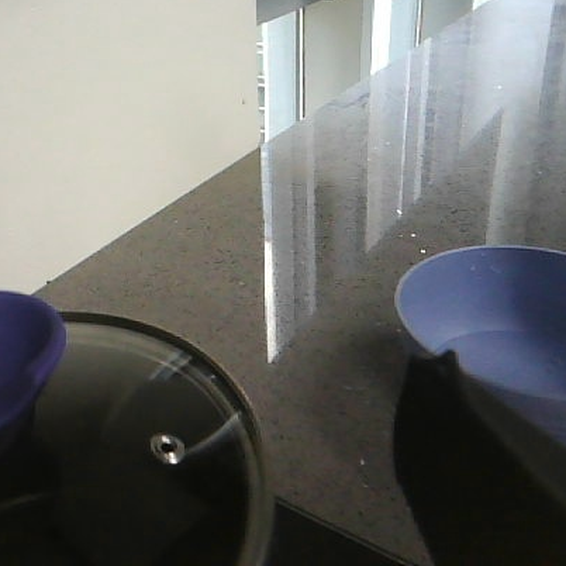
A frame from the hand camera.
Q1. Is the lighter blue bowl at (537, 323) less than 23 cm from where the fingers end?
A1. no

